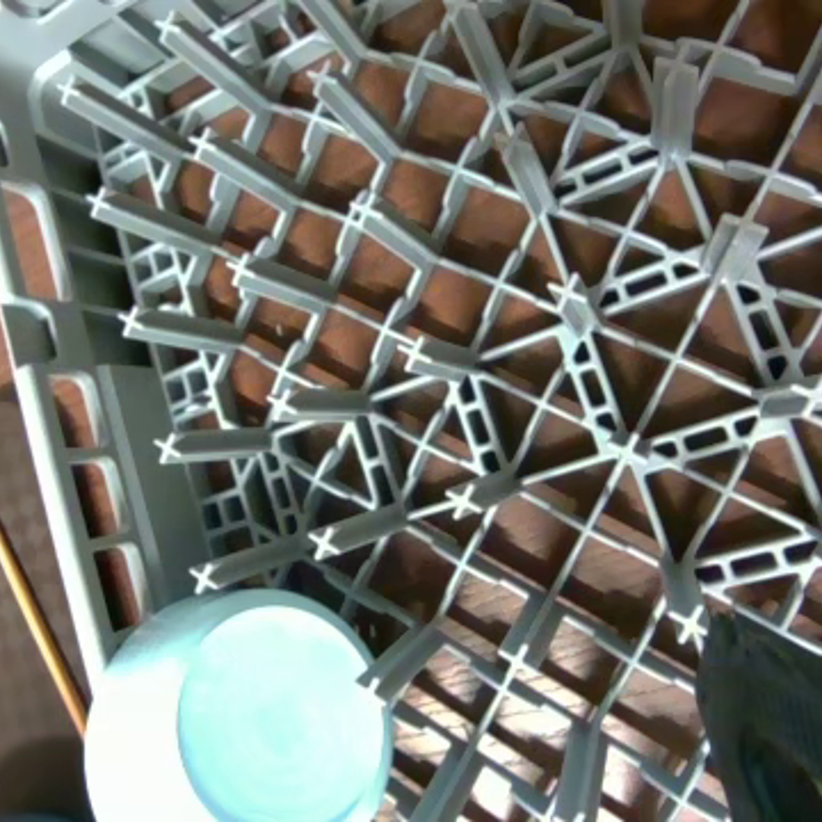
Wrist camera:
What's the left-right and up-down distance between where the gripper is pointing and the light blue cup, in m?
left by 0.036 m, down by 0.135 m
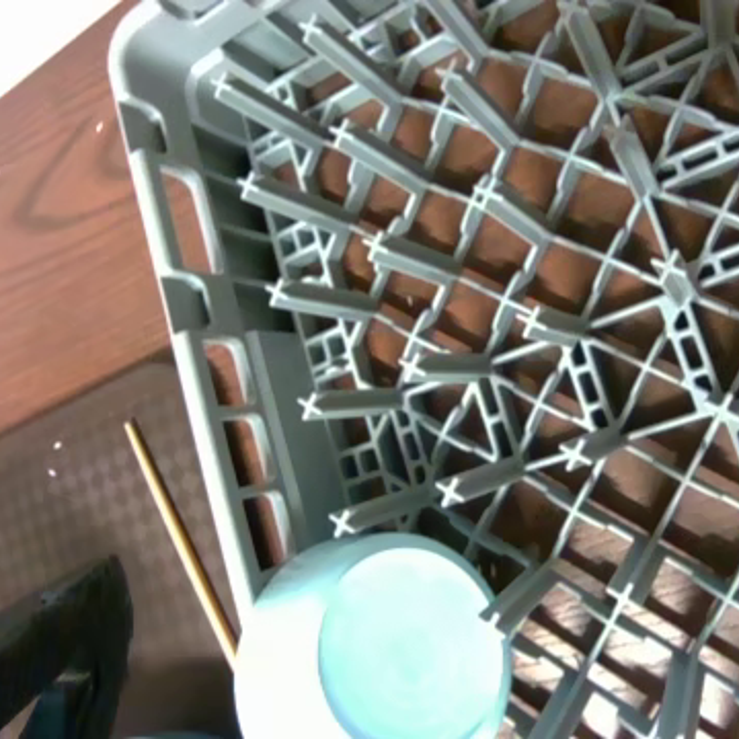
What's the left-right and up-down distance between where the gripper is pointing and the light blue cup, in m?
left by 0.036 m, down by 0.137 m
